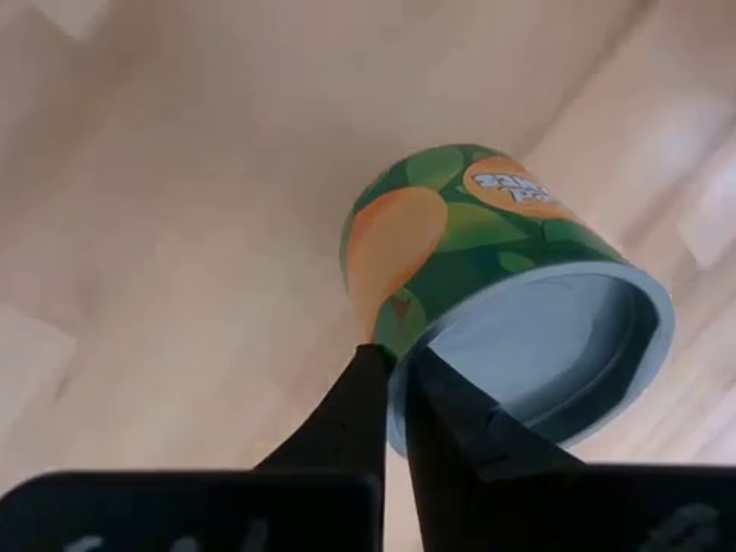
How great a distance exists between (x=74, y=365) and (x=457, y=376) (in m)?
0.137

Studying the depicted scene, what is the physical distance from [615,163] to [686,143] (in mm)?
40

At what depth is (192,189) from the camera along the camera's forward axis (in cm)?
15.8

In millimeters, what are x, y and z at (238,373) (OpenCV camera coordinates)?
(-49, 37, 187)

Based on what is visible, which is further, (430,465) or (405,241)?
(405,241)

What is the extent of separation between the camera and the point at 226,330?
17.9 centimetres

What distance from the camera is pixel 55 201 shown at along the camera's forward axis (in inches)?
5.69

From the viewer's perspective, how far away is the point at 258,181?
0.164 metres

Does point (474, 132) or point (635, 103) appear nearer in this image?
point (474, 132)

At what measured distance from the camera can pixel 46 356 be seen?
0.521ft

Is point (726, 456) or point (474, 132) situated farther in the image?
point (726, 456)

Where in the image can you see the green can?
(506, 293)

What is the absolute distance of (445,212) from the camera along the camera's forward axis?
0.411 ft

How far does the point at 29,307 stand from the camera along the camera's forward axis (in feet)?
0.498

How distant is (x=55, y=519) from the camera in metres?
0.035

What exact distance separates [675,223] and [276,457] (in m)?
0.246

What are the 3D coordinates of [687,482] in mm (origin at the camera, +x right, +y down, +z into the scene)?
(23, 15, 36)

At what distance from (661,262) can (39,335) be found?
0.270 meters
